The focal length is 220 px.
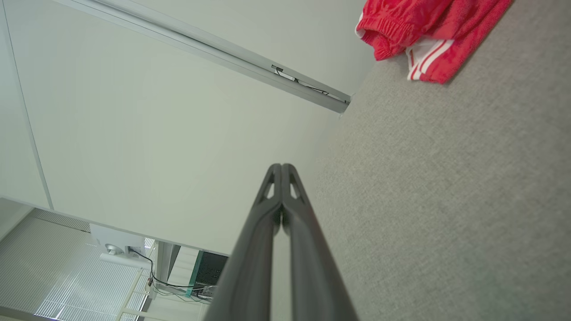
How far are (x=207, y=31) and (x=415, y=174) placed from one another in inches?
23.67

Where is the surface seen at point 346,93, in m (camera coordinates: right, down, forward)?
(0.191, -0.194, 0.666)

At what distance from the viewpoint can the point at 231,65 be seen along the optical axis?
0.62 m

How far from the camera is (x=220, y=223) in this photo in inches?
41.27

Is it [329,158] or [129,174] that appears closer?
[329,158]

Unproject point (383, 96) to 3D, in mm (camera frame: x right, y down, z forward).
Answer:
(129, -79, 282)

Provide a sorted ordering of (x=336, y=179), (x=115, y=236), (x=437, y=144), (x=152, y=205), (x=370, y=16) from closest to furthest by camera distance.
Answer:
(x=437, y=144) → (x=370, y=16) → (x=336, y=179) → (x=152, y=205) → (x=115, y=236)

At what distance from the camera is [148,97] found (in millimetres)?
678

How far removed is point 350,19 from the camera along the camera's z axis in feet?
1.80

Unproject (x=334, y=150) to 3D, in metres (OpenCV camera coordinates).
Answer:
(0.085, -0.011, 0.365)

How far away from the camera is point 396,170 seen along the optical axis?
21.2cm

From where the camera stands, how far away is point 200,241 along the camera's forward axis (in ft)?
3.75

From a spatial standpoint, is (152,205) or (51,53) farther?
(152,205)

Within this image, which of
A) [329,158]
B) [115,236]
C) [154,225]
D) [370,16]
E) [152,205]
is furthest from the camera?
[115,236]

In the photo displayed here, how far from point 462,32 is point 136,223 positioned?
4.302 feet

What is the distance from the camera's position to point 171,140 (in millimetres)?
768

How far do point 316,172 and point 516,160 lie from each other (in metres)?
0.29

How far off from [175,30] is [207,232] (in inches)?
35.04

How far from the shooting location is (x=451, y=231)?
0.15 meters

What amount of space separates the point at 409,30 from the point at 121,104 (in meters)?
0.81

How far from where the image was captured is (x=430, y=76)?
195 millimetres

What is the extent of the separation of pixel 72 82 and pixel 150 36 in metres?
0.32

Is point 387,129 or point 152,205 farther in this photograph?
point 152,205
